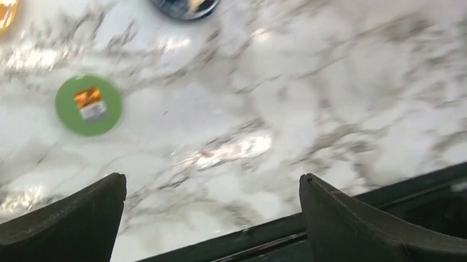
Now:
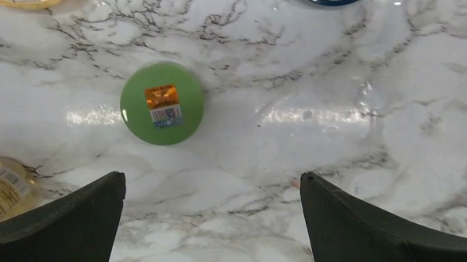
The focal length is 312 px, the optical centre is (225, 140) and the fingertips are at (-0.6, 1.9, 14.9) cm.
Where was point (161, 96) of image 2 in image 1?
[87, 96]
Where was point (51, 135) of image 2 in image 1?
out of view
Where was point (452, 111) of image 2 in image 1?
[292, 81]
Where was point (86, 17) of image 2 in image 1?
[16, 50]
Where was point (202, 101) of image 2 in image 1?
[119, 100]
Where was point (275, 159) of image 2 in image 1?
[184, 137]
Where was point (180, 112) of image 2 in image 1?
[104, 107]
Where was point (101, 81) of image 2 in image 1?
[33, 97]
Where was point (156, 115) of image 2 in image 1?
[86, 112]
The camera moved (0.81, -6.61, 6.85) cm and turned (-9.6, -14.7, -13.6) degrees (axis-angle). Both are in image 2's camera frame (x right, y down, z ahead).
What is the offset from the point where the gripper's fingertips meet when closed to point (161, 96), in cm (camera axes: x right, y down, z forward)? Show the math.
Same point in image 1: (87, 96)
Lens distortion: small
With the camera's turn undone = (87, 96) rotated by (9.6, 14.7, 13.6) degrees = (190, 25)
Disparity in y = 25 - 96 = -71 px
Pixels from centre = 25 - 140 = -115 px
Depth = (focal length * move down - pixels from centre * move ahead) / disparity = (312 * (-6.61) - (-115) * 6.85) / (-71) = (-2062.32 - (-787.75)) / (-71) = -1274.57 / (-71) = 18.0 cm
Right of the camera = (x - centre x) * depth / focal length = (161 - 225) * 18.0 / 312 = -3.7 cm
Down from the camera = (y - centre y) * depth / focal length = (96 - 140) * 18.0 / 312 = -2.5 cm
From the fingertips = (right, down, depth) - fingertips = (-3.7, -2.5, 18.0) - (-0.6, 1.9, 14.9) = (-3.1, -4.4, 3.1) cm
Would closing now pinch that exact spot? no
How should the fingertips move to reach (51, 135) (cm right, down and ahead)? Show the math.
Same point in image 1: out of view, so can't triangulate
Estimated depth: about 20.1 cm
Right of the camera = (x - centre x) * depth / focal length = (51 - 225) * 20.1 / 312 = -11.2 cm
Down from the camera = (y - centre y) * depth / focal length = (135 - 140) * 20.1 / 312 = -0.3 cm
From the fingertips = (right, down, depth) - fingertips = (-11.2, -0.3, 20.1) - (-0.6, 1.9, 14.9) = (-10.6, -2.2, 5.2) cm
Would closing now pinch that exact spot? no
